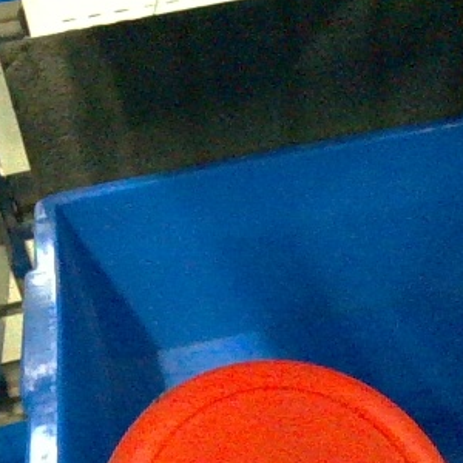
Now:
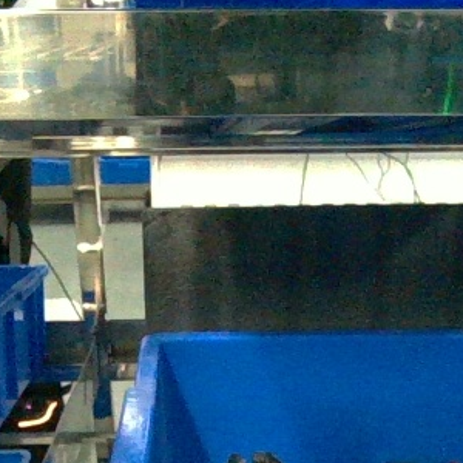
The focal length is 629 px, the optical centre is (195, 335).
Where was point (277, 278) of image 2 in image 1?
[174, 105]
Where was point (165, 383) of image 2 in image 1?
[71, 249]
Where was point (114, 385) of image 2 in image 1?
[30, 243]
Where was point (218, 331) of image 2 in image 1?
[118, 179]
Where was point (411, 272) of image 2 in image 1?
[324, 71]
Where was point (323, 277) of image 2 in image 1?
[226, 94]
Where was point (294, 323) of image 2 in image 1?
[202, 154]
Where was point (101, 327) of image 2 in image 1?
out of view
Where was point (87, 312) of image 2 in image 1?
out of view
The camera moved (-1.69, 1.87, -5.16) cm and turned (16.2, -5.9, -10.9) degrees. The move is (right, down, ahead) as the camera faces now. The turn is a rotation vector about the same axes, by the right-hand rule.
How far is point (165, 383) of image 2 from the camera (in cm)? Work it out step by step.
Same point in image 1: (71, 249)
Lens distortion: small
With the camera's turn undone = (71, 249) rotated by (-16.2, 5.9, 10.9) degrees = (139, 412)
Parallax in y = 412 − 383 = 29 px
Pixels from centre = 412 − 335 = 77 px
Depth = (focal length × move down − pixels from centre × move ahead) / parallax = (629 × 1.87 − 77 × (-5.16)) / 29 = (1176.23 − (-397.32)) / 29 = 1573.55 / 29 = 54.3 cm
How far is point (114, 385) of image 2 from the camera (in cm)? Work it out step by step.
Same point in image 1: (30, 243)
Lens distortion: small
With the camera's turn undone = (30, 243) rotated by (-16.2, 5.9, 10.9) degrees = (102, 398)
Parallax in y = 398 − 385 = 13 px
Pixels from centre = 398 − 335 = 63 px
Depth = (focal length × move down − pixels from centre × move ahead) / parallax = (629 × 1.87 − 63 × (-5.16)) / 13 = (1176.23 − (-325.08)) / 13 = 1501.31 / 13 = 115.5 cm
